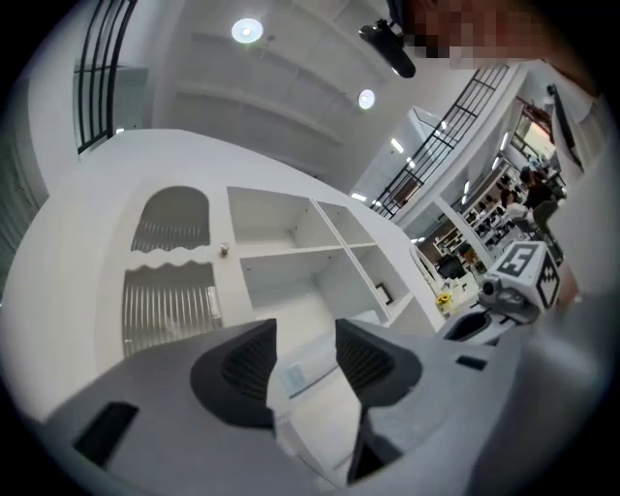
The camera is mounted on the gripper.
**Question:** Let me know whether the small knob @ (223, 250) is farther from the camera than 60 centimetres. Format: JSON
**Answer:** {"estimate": false}

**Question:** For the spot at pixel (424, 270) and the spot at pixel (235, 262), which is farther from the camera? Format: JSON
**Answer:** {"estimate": "spot at pixel (424, 270)"}

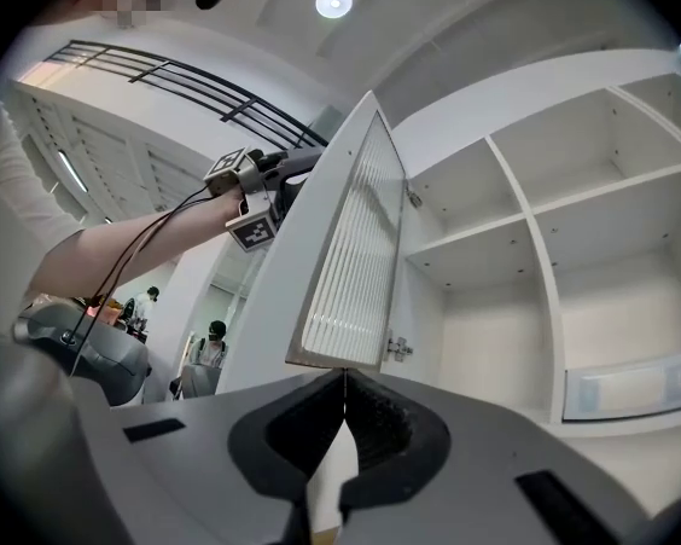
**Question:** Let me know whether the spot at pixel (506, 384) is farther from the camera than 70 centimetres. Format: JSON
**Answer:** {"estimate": false}

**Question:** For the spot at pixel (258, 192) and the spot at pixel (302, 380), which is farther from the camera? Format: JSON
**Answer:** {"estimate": "spot at pixel (258, 192)"}

